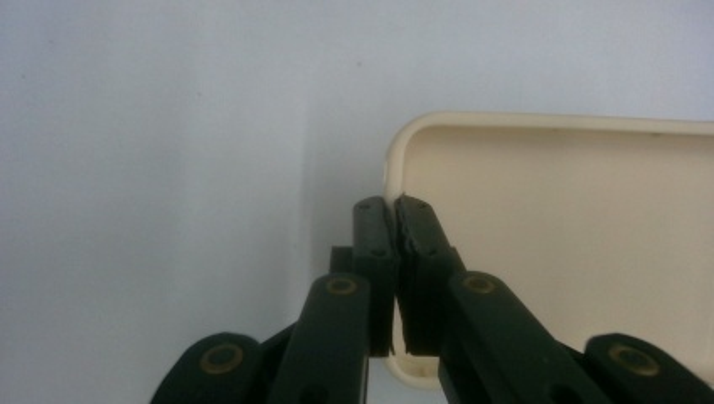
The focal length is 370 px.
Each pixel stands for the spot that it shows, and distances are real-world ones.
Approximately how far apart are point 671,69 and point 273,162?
23.7 cm

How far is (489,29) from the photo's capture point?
0.587ft

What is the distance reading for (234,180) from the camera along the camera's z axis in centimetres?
13.9

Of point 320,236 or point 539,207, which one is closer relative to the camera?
point 539,207

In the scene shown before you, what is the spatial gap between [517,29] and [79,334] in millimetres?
227

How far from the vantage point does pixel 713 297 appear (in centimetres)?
12.6

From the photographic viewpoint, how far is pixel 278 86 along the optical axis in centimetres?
14.7

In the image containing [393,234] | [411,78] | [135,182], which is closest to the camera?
[393,234]

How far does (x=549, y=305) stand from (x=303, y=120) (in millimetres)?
112

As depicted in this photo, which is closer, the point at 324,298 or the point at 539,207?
the point at 324,298

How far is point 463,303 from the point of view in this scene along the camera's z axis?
0.209 feet

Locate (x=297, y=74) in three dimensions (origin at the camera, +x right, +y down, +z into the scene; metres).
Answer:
(-0.024, -0.052, 0.150)

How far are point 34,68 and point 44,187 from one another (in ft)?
0.135

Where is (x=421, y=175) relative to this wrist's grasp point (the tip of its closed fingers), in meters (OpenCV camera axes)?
(0.010, -0.014, -0.008)

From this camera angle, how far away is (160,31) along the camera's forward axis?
136 millimetres

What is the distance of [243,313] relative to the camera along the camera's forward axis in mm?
136

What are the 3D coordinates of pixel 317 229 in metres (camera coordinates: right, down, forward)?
(-0.016, 0.011, 0.147)

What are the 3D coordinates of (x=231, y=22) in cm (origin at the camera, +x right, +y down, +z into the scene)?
(-4.9, -7.1, 14.4)

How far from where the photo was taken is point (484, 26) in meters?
0.178

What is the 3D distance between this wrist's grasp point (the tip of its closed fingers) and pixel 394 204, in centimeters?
1.9

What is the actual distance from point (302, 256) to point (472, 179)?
0.073 metres

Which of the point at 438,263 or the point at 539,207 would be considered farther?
the point at 539,207

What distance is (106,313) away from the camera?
0.406 ft

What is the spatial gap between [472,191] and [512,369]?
0.213 feet

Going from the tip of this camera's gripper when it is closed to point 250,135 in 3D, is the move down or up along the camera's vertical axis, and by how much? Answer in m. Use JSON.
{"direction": "up", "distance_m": 0.032}

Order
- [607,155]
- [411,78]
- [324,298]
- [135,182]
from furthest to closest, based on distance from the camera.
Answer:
[411,78], [135,182], [607,155], [324,298]

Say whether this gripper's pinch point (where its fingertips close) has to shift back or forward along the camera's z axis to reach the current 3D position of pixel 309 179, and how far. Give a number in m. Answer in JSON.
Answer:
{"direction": "forward", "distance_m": 0.035}
